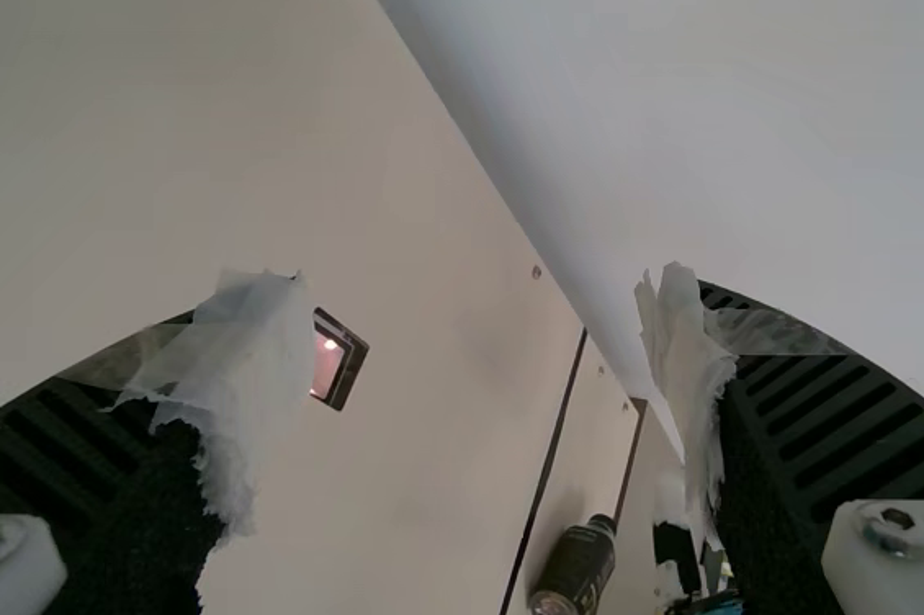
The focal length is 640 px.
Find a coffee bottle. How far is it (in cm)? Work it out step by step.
Pixel: (576, 578)
Edges: (546, 558), (603, 587)
Size in pixels = sqrt((603 - 546)^2 + (587 - 558)^2) = 64 px
True size: about 7.7 cm
Depth = focal length * true size / size in pixels = 640 * 7.7 / 64 = 77.0 cm
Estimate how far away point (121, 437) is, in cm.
8.4
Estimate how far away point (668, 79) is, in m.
0.486
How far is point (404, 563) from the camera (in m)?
0.536
